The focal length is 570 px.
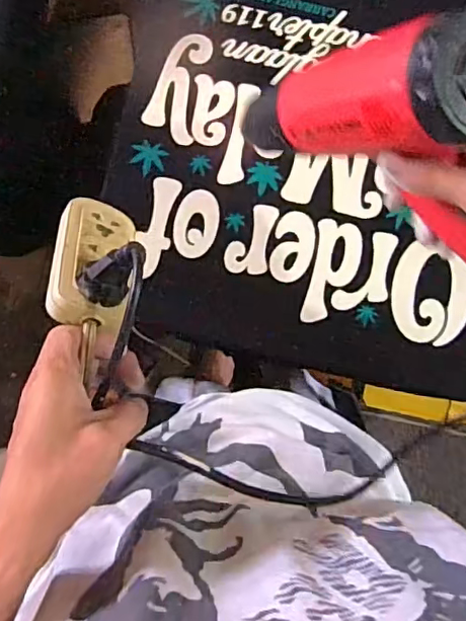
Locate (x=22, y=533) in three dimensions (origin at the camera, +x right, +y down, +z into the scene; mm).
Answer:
(-111, 114, 323)

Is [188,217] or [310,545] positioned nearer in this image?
[310,545]

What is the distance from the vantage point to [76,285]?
37.6 centimetres

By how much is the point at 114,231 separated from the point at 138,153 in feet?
0.436

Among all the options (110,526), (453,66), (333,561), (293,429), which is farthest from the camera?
(293,429)

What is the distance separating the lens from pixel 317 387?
2.121 feet

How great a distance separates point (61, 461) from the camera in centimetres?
32.4

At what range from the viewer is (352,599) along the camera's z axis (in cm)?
31.5

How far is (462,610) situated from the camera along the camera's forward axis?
295mm

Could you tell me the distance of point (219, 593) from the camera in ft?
1.124

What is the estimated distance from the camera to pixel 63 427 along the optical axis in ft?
1.084

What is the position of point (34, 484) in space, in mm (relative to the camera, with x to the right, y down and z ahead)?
(-106, 89, 323)

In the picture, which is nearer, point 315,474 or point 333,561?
point 333,561

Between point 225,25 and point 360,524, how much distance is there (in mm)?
452

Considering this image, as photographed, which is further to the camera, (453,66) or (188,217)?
(188,217)

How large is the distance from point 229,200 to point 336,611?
1.151ft

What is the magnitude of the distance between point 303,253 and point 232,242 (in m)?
0.070

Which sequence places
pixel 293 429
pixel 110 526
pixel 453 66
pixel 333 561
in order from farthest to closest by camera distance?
pixel 293 429, pixel 110 526, pixel 333 561, pixel 453 66

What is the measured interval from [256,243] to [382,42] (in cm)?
26.4

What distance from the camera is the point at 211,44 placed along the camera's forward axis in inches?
20.97

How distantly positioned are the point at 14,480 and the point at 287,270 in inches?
12.26

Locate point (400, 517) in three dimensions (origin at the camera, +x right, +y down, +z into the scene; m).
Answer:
(0.111, 0.131, 0.405)

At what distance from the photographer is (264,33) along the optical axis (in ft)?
1.756
